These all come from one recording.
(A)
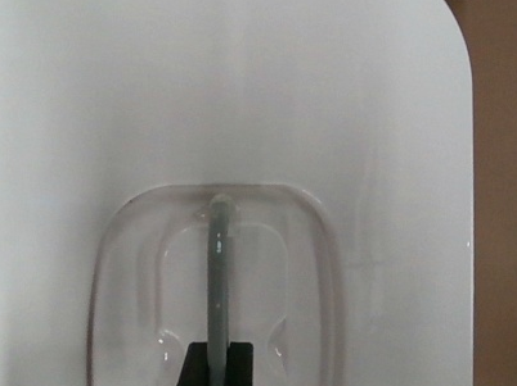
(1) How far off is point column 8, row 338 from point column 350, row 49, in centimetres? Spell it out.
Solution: Sixteen centimetres.
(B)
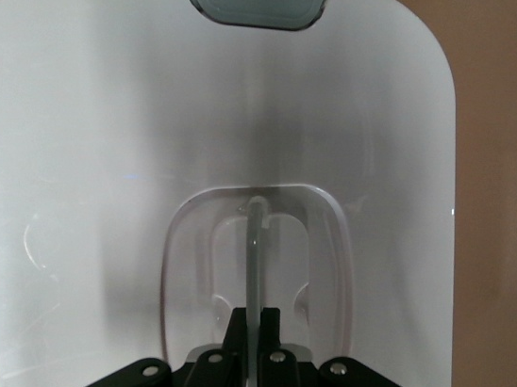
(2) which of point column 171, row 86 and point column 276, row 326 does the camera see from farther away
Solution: Point column 171, row 86.
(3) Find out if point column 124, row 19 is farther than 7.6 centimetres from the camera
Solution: Yes.
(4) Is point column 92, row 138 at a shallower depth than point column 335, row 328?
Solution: Yes.
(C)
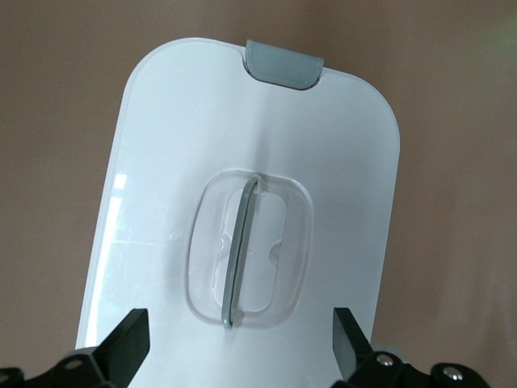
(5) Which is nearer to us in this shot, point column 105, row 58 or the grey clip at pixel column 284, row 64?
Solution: The grey clip at pixel column 284, row 64.
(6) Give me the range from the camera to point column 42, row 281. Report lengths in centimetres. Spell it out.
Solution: Thirty-six centimetres.
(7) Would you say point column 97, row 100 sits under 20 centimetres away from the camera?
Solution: No.
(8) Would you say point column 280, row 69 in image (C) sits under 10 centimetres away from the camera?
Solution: No.
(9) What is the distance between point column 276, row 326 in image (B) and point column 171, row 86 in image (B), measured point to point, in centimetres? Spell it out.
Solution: Twelve centimetres.
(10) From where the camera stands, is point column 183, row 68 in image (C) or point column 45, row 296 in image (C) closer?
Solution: Point column 183, row 68 in image (C).
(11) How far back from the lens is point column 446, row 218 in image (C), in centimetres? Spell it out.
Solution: Forty-six centimetres.
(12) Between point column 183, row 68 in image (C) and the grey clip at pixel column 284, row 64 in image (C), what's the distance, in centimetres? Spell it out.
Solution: Eight centimetres.
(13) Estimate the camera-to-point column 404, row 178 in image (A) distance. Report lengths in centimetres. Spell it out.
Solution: Twenty centimetres.
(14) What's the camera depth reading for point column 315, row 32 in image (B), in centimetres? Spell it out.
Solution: Eighteen centimetres.
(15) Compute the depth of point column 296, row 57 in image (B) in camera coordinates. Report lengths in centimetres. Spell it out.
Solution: Nineteen centimetres.
